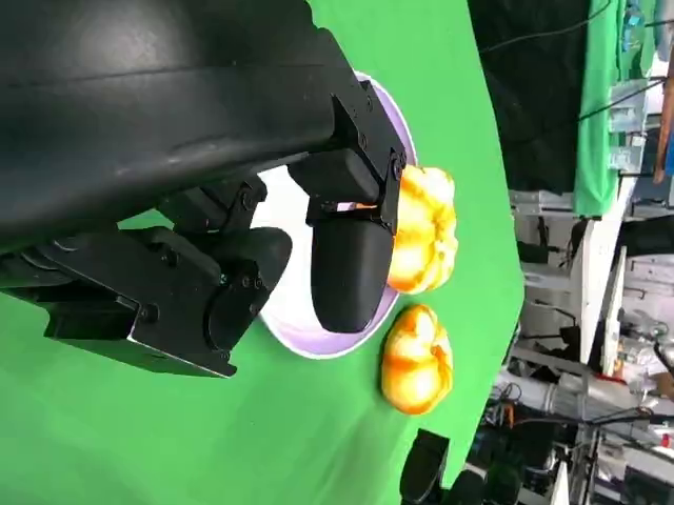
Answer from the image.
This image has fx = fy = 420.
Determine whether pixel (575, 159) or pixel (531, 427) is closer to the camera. Pixel (575, 159) is the nearer one.
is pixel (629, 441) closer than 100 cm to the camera No
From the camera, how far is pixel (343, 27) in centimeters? Depth: 30.1 cm.
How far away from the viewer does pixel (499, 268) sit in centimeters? Somewhere near 63.9 cm.
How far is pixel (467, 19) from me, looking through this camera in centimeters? 46.2 cm from the camera.
